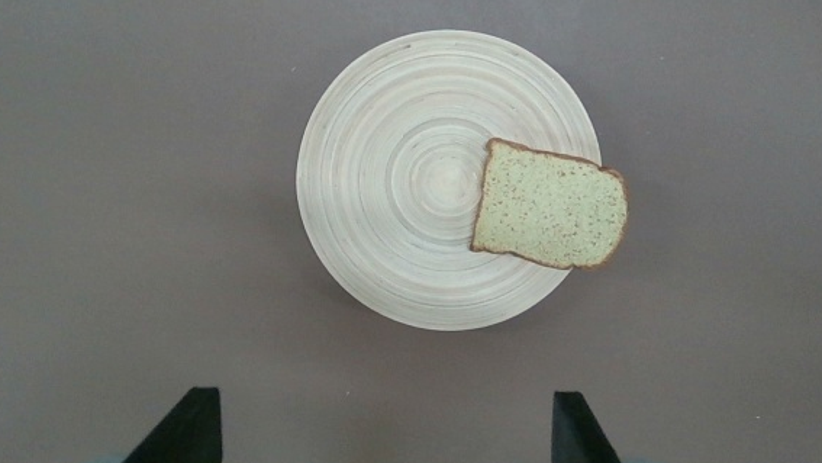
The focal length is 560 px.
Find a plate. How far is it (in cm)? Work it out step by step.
Pixel: (399, 128)
Endpoints: (401, 320), (485, 35)
Apparent span = √((485 - 401)² + (320 - 35)²) = 297 px
Real span ≈ 29.6 cm
Distance = focal length · real span / apparent span = 560 · 29.6 / 297 = 55.8 cm
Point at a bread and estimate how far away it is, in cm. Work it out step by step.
Pixel: (551, 208)
Endpoints: (481, 193), (626, 224)
Apparent span = √((626 - 481)² + (224 - 193)²) = 148 px
Real span ≈ 14.0 cm
Distance = focal length · real span / apparent span = 560 · 14.0 / 148 = 53.0 cm
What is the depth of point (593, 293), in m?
0.605
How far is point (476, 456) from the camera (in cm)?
64.0
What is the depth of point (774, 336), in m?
0.604
